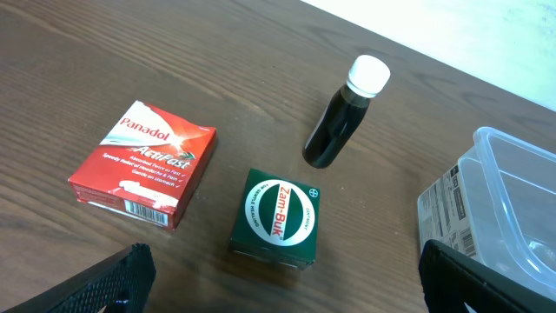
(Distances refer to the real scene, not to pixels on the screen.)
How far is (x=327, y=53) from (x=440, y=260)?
40.7cm

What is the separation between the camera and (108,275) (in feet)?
0.237

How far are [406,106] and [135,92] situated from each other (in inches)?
13.93

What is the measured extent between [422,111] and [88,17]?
45.5 cm

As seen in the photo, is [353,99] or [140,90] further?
[140,90]

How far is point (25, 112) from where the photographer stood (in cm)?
23.2

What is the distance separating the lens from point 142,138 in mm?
215

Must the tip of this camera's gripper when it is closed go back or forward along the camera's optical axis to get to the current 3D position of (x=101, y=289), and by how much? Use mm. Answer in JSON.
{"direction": "back", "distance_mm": 26}

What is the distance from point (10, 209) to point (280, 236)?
0.182 metres

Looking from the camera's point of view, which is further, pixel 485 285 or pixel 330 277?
pixel 330 277

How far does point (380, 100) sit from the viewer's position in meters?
0.401

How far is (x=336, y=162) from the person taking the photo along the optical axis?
30.1cm

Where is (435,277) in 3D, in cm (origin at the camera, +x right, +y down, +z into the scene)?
(4.8, 3.7, 8.6)

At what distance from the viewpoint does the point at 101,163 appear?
193 mm

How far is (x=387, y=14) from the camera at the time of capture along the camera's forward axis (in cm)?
51.7

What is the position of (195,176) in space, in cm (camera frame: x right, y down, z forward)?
(-6.5, 1.6, 22.1)

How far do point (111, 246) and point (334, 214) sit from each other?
17.9cm

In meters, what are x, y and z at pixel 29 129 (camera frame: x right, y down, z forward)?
(-0.201, -0.022, 0.224)

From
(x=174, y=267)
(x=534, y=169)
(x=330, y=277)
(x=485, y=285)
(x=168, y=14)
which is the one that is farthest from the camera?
(x=168, y=14)

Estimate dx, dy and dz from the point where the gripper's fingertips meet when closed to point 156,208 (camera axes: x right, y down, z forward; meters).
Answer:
(-0.081, 0.000, 0.092)

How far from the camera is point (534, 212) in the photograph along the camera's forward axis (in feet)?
0.938

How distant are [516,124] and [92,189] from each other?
2.009ft

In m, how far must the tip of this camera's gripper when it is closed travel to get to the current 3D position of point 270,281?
0.127

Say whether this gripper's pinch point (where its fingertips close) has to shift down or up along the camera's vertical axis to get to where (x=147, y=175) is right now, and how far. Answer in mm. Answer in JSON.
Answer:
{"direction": "up", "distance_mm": 21}

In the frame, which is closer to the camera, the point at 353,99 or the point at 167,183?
the point at 167,183

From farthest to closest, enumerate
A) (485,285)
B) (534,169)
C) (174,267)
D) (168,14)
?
(168,14) → (534,169) → (174,267) → (485,285)

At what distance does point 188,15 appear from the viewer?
0.391 metres
